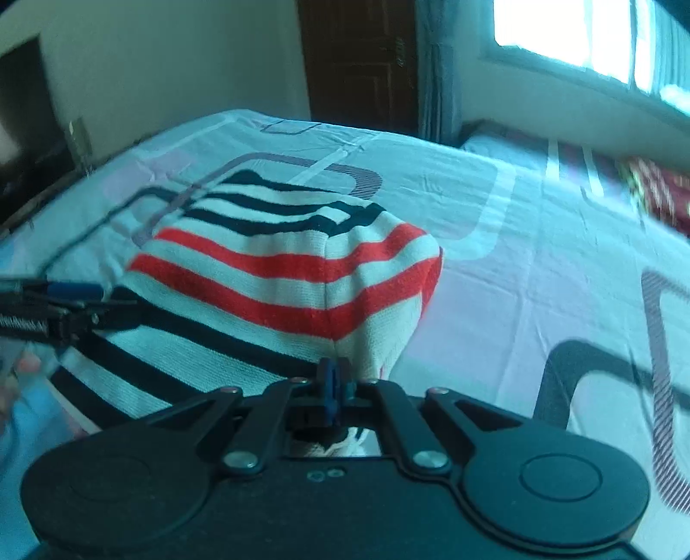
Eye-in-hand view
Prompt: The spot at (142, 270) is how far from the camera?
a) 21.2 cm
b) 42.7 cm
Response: a

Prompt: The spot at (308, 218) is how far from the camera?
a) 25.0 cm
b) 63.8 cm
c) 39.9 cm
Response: a

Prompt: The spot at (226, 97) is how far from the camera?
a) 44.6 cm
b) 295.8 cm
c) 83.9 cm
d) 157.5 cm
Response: d

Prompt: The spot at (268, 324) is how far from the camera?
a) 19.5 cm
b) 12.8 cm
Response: a

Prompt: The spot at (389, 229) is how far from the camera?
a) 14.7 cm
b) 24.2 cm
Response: b

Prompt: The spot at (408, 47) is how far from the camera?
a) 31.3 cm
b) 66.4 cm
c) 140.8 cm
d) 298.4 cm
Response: c

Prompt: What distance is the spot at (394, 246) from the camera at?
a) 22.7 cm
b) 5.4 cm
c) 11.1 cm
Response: a

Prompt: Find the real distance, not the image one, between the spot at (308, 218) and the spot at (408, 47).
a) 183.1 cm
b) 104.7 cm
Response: a

